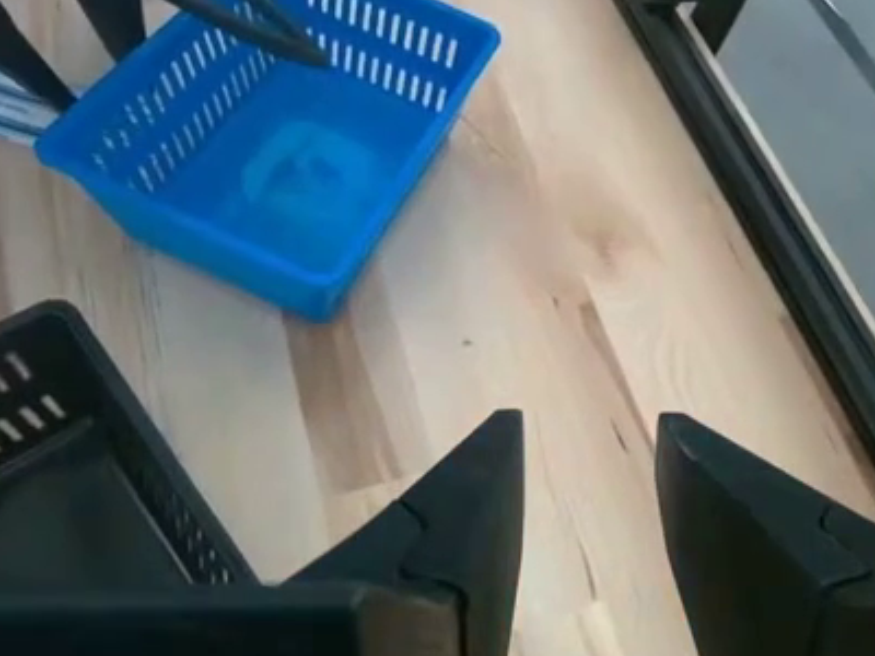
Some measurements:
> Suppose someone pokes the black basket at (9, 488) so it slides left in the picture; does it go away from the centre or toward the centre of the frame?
Away from the centre.
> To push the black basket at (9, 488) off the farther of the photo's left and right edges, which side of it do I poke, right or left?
Left.
